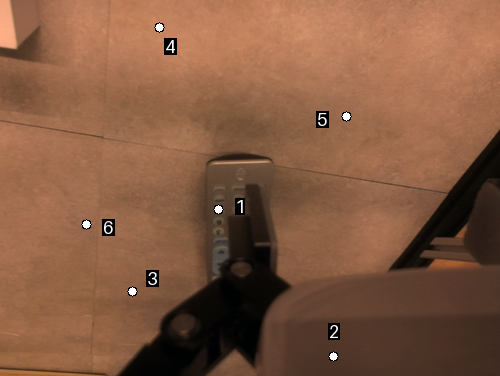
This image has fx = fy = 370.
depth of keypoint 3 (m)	0.38
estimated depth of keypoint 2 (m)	0.07
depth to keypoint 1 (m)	0.29
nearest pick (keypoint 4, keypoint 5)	keypoint 4
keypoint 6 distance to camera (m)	0.32
